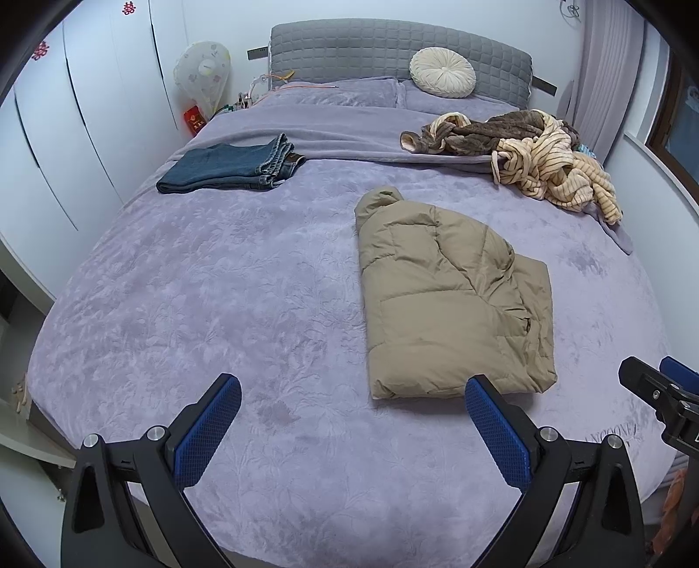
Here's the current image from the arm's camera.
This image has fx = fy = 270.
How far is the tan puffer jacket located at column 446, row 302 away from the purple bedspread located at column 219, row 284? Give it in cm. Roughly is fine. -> roughly 39 cm
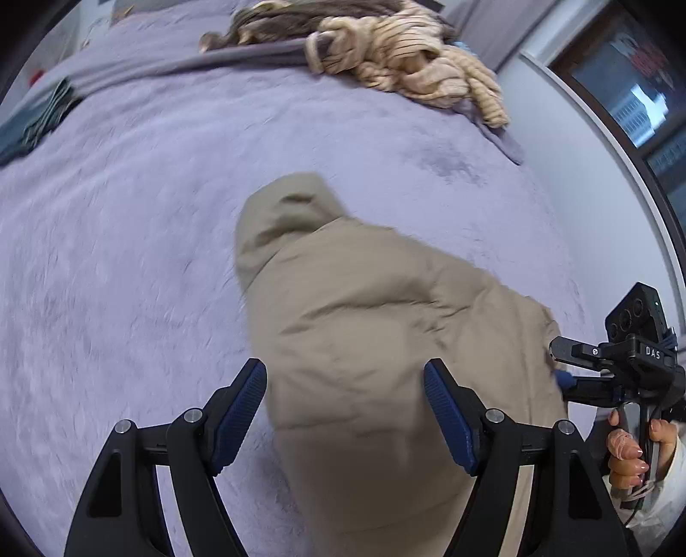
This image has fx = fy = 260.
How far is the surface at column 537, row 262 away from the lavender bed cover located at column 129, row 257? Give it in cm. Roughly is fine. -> roughly 62 cm
